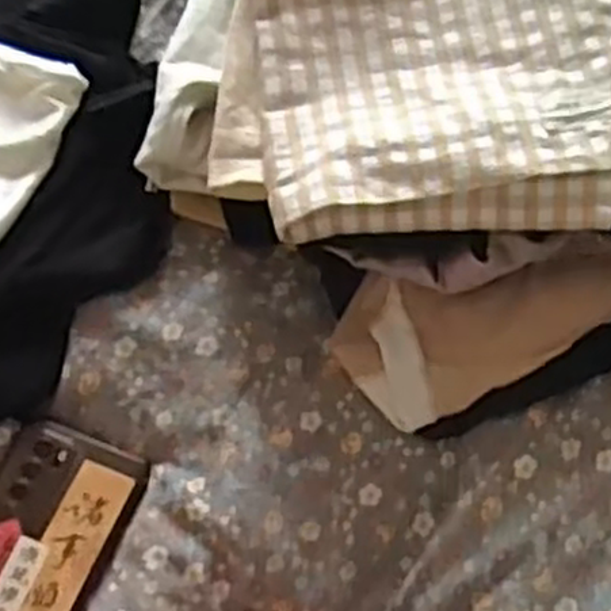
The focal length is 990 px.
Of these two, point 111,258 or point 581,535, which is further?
point 111,258

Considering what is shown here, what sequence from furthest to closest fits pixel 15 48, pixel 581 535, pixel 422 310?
pixel 15 48 → pixel 422 310 → pixel 581 535

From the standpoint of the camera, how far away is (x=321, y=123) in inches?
22.06

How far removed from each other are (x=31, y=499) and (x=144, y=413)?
0.072 meters

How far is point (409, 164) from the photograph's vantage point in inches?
20.76

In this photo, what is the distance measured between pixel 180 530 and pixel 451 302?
193 millimetres

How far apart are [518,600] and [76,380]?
0.270 metres

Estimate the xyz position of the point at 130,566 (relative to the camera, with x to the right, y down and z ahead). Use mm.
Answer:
(-91, 137, 547)

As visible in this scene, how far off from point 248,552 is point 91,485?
0.095 meters

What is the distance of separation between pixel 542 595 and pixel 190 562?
0.185m

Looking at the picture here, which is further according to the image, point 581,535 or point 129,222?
point 129,222

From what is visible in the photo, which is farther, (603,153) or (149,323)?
(149,323)

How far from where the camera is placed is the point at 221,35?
2.015ft

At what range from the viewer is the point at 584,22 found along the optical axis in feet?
1.831

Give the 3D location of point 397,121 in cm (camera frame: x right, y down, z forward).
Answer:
(5.2, -10.4, 54.8)

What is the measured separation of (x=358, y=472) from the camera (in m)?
0.547

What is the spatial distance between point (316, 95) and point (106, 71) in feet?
0.484

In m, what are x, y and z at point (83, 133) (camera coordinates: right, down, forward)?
(-0.137, -0.107, 0.623)

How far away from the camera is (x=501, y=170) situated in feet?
1.695

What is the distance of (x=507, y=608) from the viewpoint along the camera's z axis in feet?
1.668

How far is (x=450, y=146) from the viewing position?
1.724ft

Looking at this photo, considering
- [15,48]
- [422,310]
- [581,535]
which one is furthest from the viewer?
[15,48]

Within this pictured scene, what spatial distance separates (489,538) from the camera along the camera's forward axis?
1.706ft
